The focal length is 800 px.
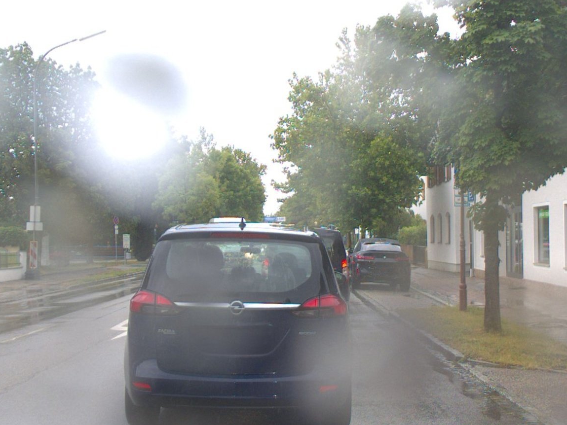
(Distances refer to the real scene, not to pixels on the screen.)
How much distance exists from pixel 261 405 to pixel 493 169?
689 centimetres

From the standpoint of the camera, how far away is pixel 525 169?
11.8m

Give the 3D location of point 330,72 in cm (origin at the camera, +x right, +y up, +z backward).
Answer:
(247, 690, -4156)

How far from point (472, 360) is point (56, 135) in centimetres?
3279

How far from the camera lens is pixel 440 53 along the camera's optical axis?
12426 millimetres

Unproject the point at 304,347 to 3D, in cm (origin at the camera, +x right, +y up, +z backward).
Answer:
(15, -93, -573)

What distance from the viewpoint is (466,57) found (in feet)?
38.0

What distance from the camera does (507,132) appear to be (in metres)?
13.2

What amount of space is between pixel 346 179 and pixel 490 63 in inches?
1102

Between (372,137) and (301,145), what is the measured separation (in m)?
3.44

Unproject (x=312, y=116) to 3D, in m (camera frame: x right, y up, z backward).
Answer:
(1.40, 4.42, -38.54)

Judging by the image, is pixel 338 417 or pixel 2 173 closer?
pixel 338 417

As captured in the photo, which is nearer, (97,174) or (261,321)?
(261,321)

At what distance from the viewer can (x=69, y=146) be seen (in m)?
40.1

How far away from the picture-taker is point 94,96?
135ft

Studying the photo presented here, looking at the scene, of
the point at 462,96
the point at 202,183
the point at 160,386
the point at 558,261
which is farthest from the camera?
the point at 202,183

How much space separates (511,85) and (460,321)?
4.25 meters

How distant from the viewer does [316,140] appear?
39.4m

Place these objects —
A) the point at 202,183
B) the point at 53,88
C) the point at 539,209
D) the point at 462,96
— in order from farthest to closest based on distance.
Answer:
1. the point at 202,183
2. the point at 53,88
3. the point at 539,209
4. the point at 462,96

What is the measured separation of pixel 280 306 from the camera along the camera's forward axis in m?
5.68

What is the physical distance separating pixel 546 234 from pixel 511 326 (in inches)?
425

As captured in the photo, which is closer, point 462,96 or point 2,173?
point 462,96

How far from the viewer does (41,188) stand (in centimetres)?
4023
